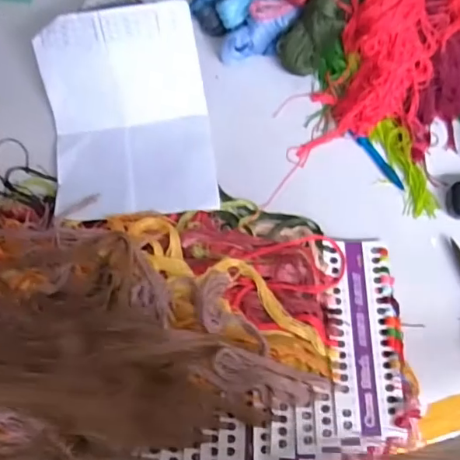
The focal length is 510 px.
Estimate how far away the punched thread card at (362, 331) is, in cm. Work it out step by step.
Opposite edges: (356, 239), (373, 445)
Real span: about 25.4 cm
Span in the image = sqrt((373 - 356)^2 + (445 - 239)^2) = 207 px
Distance = focal length * real span / span in the image = 510 * 25.4 / 207 = 62.6 cm
